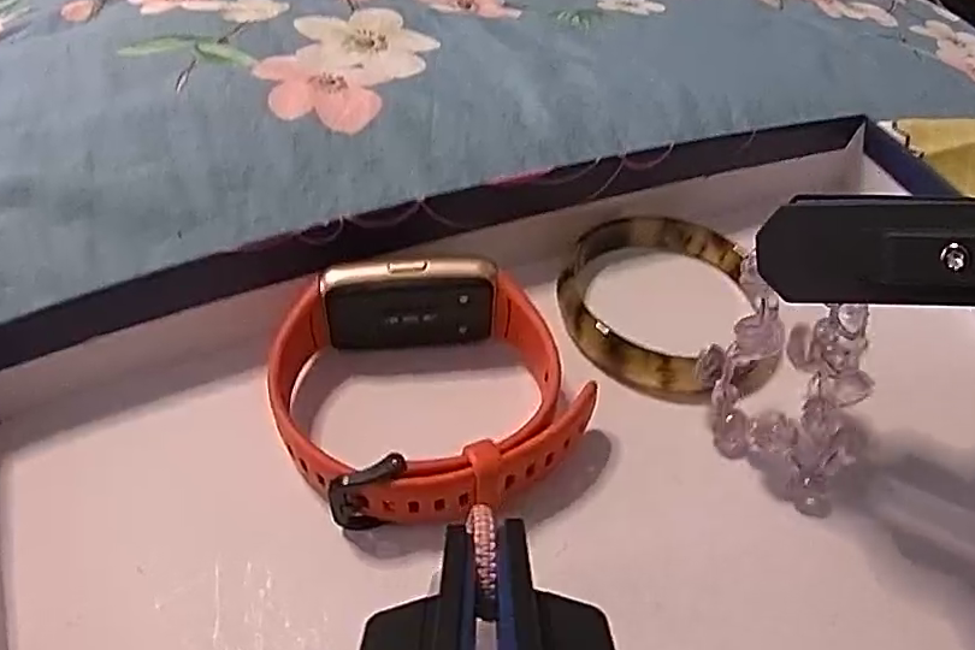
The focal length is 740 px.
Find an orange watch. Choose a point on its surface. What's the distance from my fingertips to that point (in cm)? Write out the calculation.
Where the fingertips would meet: at (478, 548), depth ≈ 13.1 cm
Orange watch: at (394, 305), depth ≈ 17.7 cm
Ahead = object depth - fingertip depth = 17.7 - 13.1 = 4.6 cm
Right of the fingertips ≈ -2.0 cm
Down from the fingertips ≈ -4.7 cm
Total distance = √(ahead² + right² + down²) = √(4.6² + (-2.0)² + (-4.7)²) = 6.9 cm
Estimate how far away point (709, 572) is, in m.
0.15
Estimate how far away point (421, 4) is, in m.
0.50
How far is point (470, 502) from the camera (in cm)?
15.2
